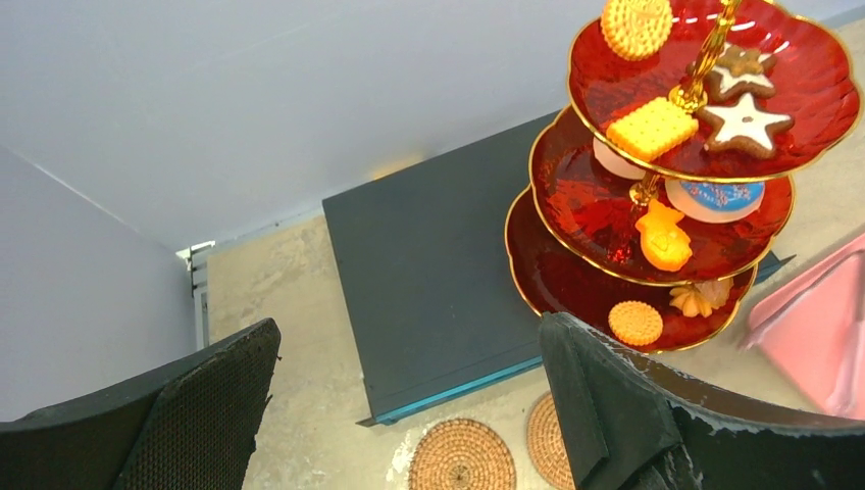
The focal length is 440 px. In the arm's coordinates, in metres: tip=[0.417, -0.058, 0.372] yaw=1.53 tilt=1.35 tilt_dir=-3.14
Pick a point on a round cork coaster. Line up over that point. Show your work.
Round cork coaster: at (463, 459)
Going straight down, the gripper lands at: (490, 440)
Offset right in the image ~ -0.028 m
Offset up in the image ~ -0.018 m
Image right, in the arm's axes = (cos(yaw), sin(yaw)) = (cos(1.53), sin(1.53)) = (0.041, 0.999)
Image up, in the arm's axes = (-sin(yaw), cos(yaw)) = (-0.999, 0.041)
Move = offset right * image right + offset up * image up = -0.028 * (0.041, 0.999) + (-0.018) * (-0.999, 0.041) = (0.017, -0.029) m
New position = tip + move = (0.417, -0.058) + (0.017, -0.029) = (0.434, -0.087) m
Distance to move = sqrt(0.017**2 + (-0.029)**2) = 0.034 m
Lined up before the move (within 0.02 m)? 0.034 >= 0.02, so no
